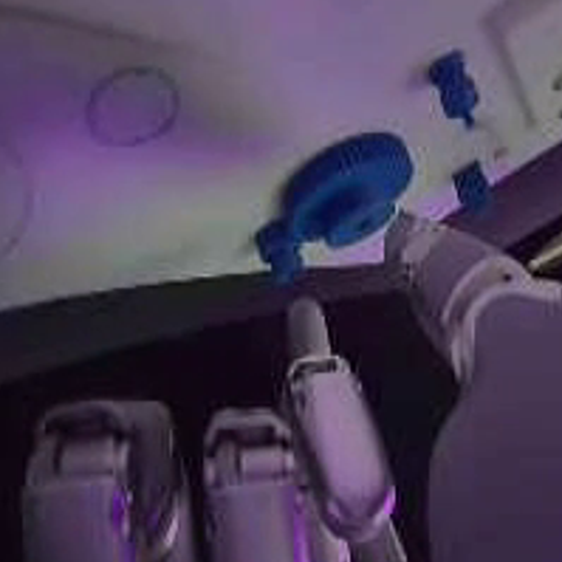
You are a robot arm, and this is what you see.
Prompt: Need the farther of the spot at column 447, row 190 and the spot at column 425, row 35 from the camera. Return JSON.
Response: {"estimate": "spot at column 447, row 190"}

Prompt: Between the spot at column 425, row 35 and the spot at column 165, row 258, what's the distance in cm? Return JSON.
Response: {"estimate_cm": 12.5}

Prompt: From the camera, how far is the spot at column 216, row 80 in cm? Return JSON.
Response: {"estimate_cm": 10.1}

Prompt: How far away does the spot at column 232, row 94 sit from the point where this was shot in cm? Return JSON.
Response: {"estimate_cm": 10.8}

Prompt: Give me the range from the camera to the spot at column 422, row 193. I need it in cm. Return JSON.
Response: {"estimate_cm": 22.4}

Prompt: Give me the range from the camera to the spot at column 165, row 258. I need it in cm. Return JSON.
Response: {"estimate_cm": 17.3}

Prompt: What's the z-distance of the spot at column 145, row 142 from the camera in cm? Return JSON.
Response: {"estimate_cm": 10.9}

